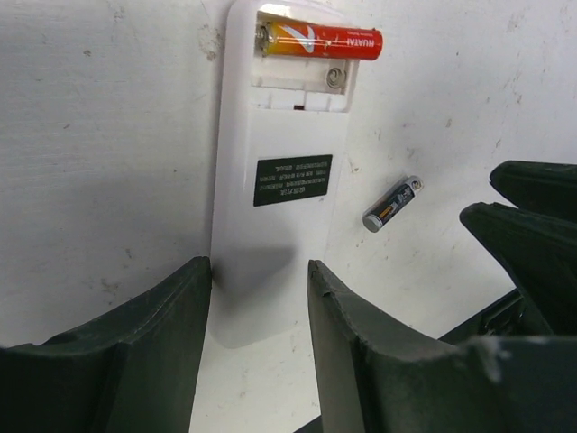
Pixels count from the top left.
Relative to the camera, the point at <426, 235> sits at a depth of 271 millimeters.
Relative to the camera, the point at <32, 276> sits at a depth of 116 millimeters.
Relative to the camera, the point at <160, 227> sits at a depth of 139 millimeters.
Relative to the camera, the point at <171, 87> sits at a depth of 124 millimeters.
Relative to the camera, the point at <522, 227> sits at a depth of 142 millimeters.
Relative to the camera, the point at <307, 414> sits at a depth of 254 millimeters.
